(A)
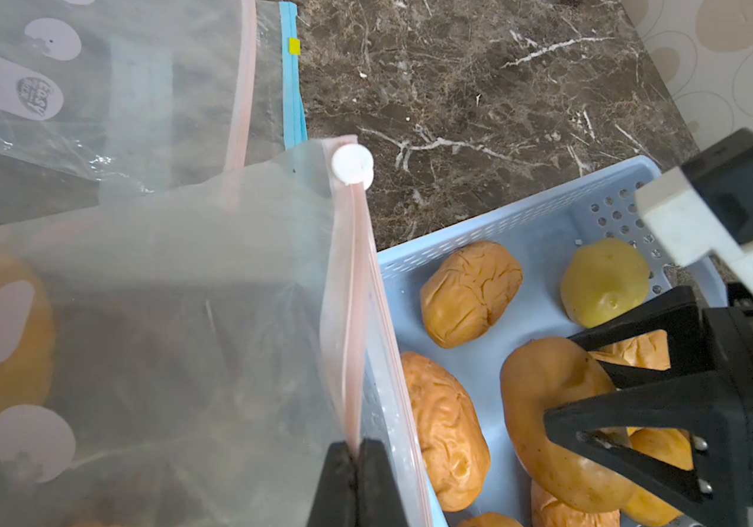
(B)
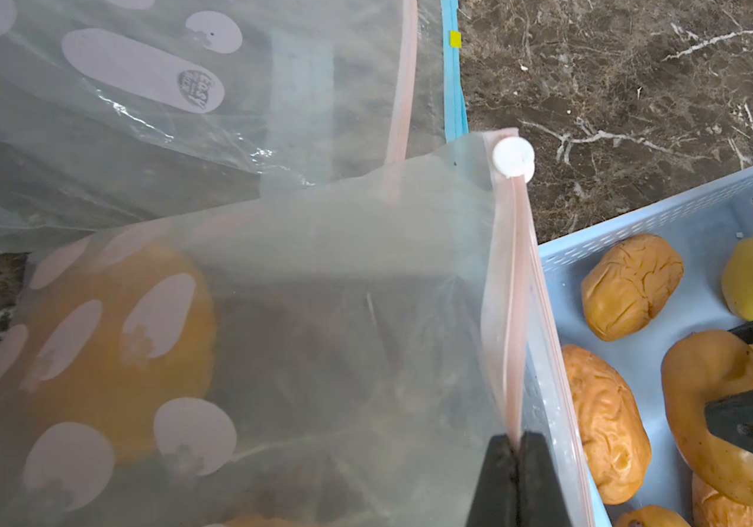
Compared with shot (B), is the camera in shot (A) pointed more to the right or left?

Right.

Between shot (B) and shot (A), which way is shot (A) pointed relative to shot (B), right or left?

Right.

